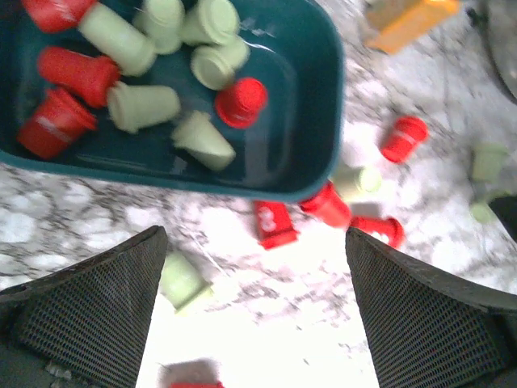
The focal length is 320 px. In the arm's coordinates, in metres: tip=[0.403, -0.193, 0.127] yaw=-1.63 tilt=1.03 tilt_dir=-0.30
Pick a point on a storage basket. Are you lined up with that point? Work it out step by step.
Storage basket: pixel (319, 89)
Going straight down, the gripper lands at: (196, 232)
Offset right in the picture ≈ 0.094 m
Offset up in the picture ≈ 0.120 m
Picture right, in the arm's axes = (cos(yaw), sin(yaw)) = (cos(-1.63), sin(-1.63)) = (-0.059, -0.998)
Picture up, in the arm's axes = (-sin(yaw), cos(yaw)) = (0.998, -0.059)
Move = offset right * picture right + offset up * picture up = 0.094 * (-0.059, -0.998) + 0.120 * (0.998, -0.059) = (0.114, -0.101) m
Goal = tip + move = (0.403, -0.193) + (0.114, -0.101) = (0.517, -0.294) m
Length of the move = sqrt(0.114^2 + (-0.101)^2) = 0.152 m
Lined up (within 0.02 m)? 0.152 >= 0.02, so no
